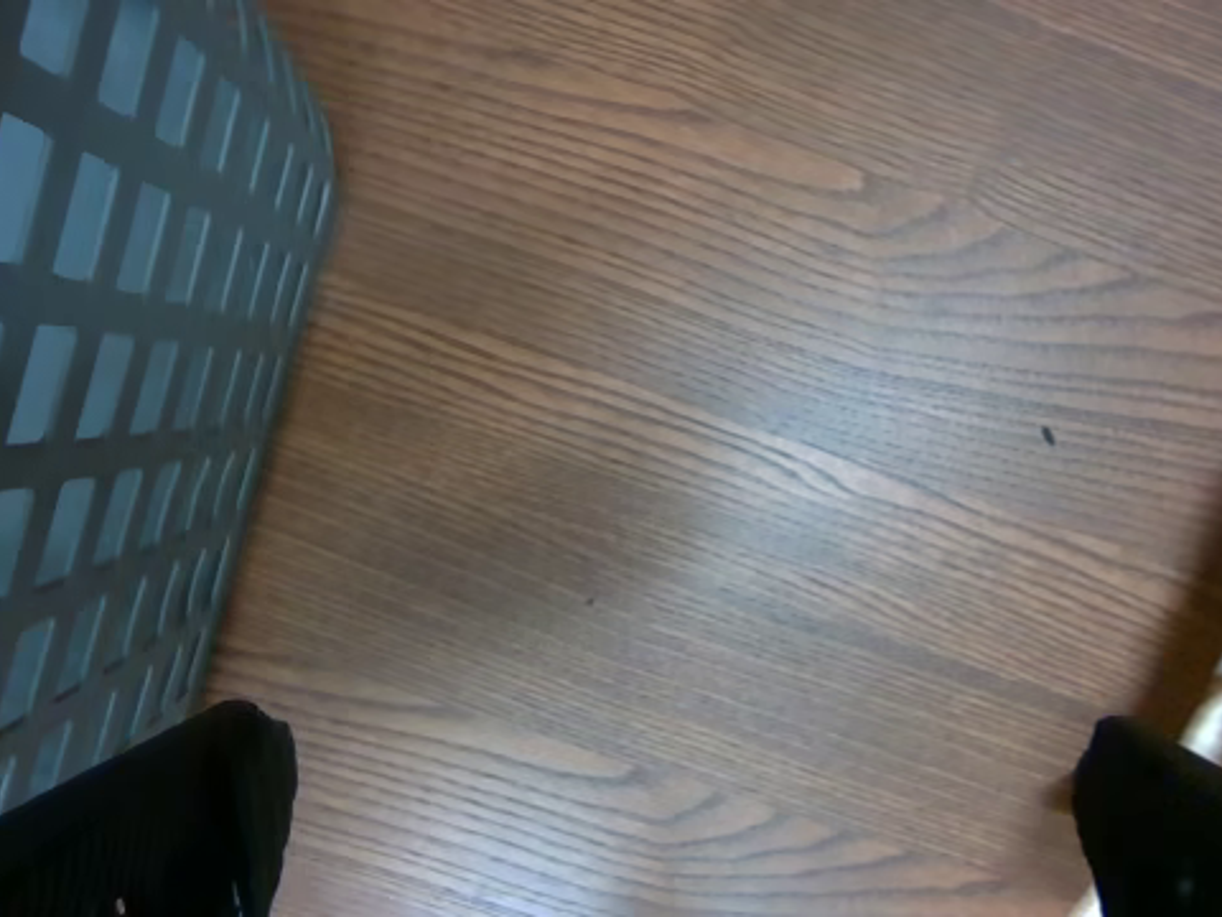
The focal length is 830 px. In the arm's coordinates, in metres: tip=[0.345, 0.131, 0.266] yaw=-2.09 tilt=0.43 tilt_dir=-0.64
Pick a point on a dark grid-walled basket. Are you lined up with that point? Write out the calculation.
Dark grid-walled basket: pixel (100, 174)
Spot straight below the gripper: (639, 517)
Error right in the picture ≈ -0.121 m
Error up in the picture ≈ 0.093 m
Picture right, in the arm's axes = (cos(yaw), sin(yaw)) = (cos(-2.09), sin(-2.09)) = (-0.496, -0.868)
Picture up, in the arm's axes = (-sin(yaw), cos(yaw)) = (0.868, -0.496)
Move = error right * picture right + error up * picture up = -0.121 * (-0.496, -0.868) + 0.093 * (0.868, -0.496) = (0.141, 0.059) m
Target = tip + move = (0.345, 0.131) + (0.141, 0.059) = (0.486, 0.190) m
Distance to move = sqrt(0.141^2 + 0.059^2) = 0.153 m
Lined up (within 0.02 m)? 0.153 >= 0.02, so no
